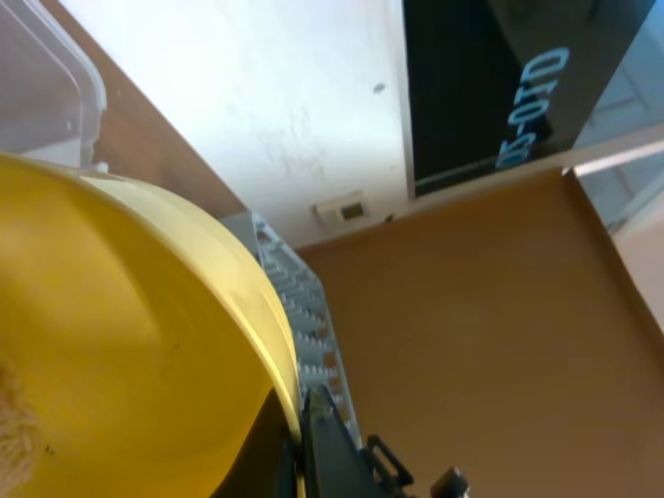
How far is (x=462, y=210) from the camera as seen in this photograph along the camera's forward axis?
123.2 cm

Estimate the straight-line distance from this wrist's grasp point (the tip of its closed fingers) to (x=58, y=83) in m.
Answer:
0.30

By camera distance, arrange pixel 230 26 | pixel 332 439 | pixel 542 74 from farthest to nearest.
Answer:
pixel 542 74, pixel 230 26, pixel 332 439

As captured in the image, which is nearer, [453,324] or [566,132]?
[566,132]

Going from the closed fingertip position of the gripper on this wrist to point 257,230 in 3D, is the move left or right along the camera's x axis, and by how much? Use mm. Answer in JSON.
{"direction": "left", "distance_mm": 104}

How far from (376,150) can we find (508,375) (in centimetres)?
62.6

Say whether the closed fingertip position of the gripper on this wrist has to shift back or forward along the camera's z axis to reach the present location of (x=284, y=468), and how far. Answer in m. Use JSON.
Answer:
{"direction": "back", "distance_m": 0.033}

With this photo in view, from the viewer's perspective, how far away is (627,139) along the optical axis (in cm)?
113.1

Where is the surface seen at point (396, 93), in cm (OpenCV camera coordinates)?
(10.6, -26.1, 76.0)

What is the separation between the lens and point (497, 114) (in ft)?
2.98

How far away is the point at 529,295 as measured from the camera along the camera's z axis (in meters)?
1.14

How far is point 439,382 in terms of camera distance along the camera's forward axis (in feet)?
3.63

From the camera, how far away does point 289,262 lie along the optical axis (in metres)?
0.86

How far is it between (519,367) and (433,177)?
19.43 inches

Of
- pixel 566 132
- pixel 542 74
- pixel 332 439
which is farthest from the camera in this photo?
pixel 566 132

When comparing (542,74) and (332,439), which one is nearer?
(332,439)

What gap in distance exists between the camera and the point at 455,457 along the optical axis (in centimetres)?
105.0

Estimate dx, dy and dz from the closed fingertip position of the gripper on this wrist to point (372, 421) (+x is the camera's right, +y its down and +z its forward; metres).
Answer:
(0.105, 0.385, 1.004)

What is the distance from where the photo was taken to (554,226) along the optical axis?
1181mm

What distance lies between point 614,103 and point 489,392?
2.277 ft

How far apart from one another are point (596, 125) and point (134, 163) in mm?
998

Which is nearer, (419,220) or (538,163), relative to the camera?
(538,163)

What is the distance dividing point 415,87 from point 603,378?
796mm

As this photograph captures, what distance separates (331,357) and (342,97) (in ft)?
1.92

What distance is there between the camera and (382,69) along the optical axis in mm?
701

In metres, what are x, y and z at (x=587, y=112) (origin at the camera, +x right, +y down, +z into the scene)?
(0.545, -0.292, 0.994)

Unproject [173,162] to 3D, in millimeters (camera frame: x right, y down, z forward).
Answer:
(-235, -128, 651)
